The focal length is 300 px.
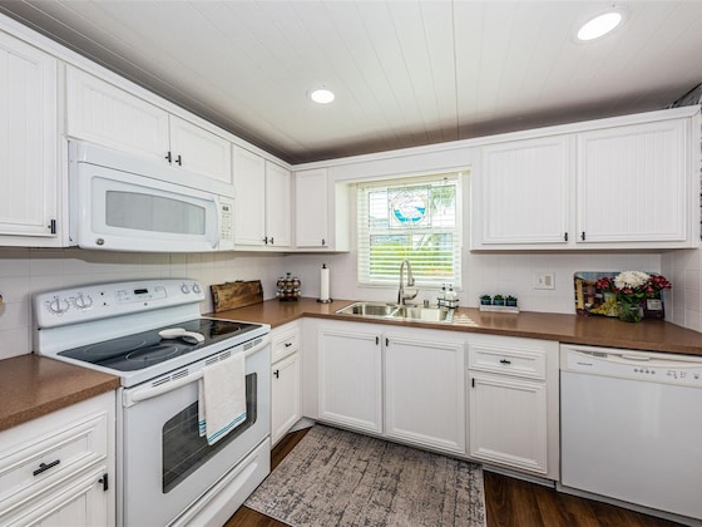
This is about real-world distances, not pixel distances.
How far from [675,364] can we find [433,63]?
190 centimetres

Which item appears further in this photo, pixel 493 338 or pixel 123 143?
pixel 493 338

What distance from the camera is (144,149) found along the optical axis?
1552mm

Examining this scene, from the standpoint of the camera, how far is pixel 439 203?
2.62 metres

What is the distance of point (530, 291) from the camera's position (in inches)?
90.4

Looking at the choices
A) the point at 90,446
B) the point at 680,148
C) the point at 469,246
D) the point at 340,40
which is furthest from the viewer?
the point at 469,246

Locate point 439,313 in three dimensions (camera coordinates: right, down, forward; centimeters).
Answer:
(70, 39, 239)

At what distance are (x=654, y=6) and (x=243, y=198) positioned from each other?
228cm

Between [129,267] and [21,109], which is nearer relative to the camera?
[21,109]

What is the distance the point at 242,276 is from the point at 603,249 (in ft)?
8.64

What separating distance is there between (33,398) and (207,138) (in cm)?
153

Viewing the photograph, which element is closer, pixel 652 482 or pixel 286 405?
pixel 652 482

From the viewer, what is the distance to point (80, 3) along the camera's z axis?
118 cm

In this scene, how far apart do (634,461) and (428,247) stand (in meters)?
1.78

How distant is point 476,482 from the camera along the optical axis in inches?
70.8

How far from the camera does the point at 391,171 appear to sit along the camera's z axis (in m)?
2.41

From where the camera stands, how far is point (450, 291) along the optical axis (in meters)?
2.47

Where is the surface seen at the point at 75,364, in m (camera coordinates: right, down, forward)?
(-1.13, 0.41, 1.27)

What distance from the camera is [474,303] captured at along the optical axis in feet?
8.06

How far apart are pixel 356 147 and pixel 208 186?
4.58ft

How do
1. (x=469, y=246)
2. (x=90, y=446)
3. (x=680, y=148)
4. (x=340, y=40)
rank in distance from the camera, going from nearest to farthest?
1. (x=90, y=446)
2. (x=340, y=40)
3. (x=680, y=148)
4. (x=469, y=246)

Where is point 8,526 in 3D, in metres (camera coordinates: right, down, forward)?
(-0.97, 0.75, 0.88)

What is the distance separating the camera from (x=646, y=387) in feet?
4.93
